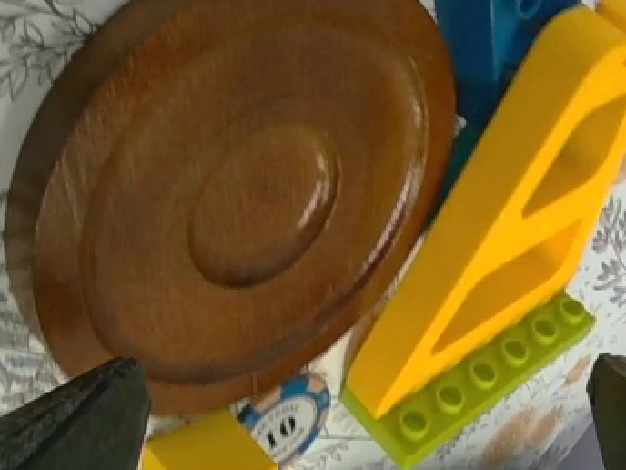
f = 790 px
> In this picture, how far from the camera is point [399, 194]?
Roughly 19.9 centimetres.
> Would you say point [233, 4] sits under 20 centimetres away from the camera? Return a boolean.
True
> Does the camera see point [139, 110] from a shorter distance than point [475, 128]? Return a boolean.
True
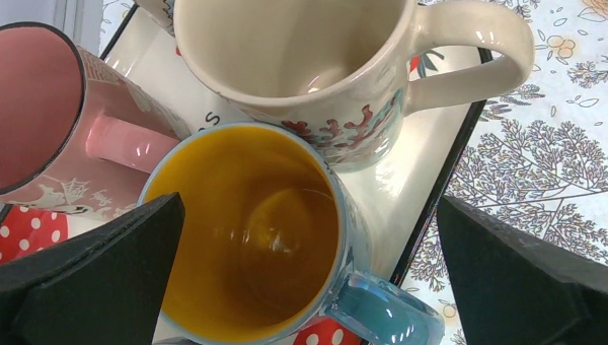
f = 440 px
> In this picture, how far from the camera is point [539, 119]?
Roughly 26.1 centimetres.
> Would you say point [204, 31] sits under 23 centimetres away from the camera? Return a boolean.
True
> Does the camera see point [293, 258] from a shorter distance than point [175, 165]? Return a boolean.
False
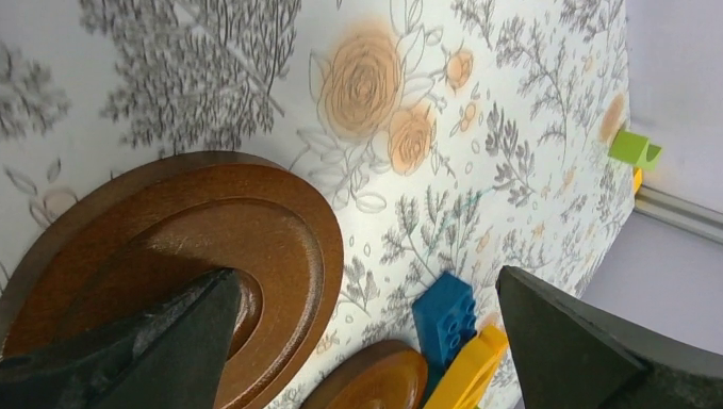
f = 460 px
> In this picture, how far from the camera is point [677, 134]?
Roughly 43.9 centimetres.
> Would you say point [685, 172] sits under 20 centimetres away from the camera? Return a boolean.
False
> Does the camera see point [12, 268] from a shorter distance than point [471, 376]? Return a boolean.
True
